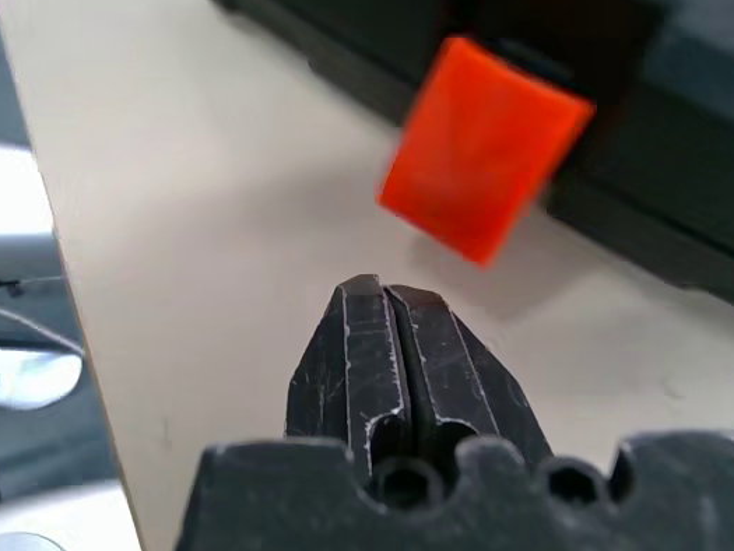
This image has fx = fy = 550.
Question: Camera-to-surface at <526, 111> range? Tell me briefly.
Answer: 10.3 centimeters from the camera.

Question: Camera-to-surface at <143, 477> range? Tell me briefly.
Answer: 12.7 centimeters from the camera.

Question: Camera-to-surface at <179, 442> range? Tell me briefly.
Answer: 12.9 centimeters from the camera.

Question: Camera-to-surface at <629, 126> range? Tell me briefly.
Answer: 10.4 centimeters from the camera.

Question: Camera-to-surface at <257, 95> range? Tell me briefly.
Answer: 16.6 centimeters from the camera.

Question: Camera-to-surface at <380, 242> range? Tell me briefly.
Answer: 14.5 centimeters from the camera.

